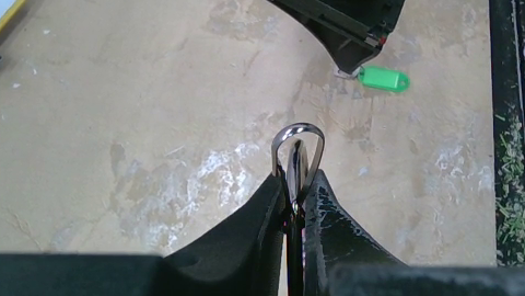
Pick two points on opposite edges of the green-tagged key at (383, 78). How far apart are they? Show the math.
Physical size ≈ 4.9 cm
Opposite edges: (359, 74), (409, 84)
Size in pixels = √((409 - 359)² + (84 - 74)²) = 51 px
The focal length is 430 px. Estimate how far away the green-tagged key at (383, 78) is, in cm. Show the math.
Depth = focal length × physical size / size in pixels = 430 × 4.9 / 51 = 41.3 cm
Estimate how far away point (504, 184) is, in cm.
35.7
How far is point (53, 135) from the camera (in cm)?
40.0
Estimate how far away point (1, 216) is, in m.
0.361
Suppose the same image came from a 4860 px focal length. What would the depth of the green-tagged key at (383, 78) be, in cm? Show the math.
Depth = focal length × physical size / size in pixels = 4860 × 4.9 / 51 = 466.9 cm
